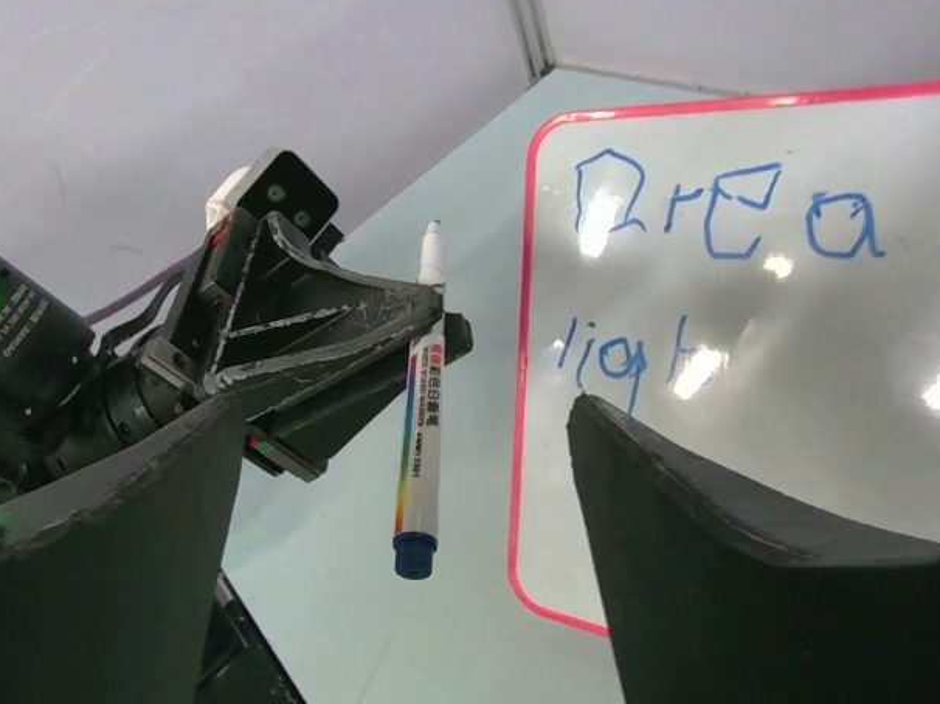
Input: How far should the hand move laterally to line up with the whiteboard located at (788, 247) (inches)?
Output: right by 7.2
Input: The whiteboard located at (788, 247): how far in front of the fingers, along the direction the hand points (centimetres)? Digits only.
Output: 15.4
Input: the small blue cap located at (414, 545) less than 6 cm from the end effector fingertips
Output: Yes.
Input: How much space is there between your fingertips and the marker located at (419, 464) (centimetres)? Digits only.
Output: 1.9
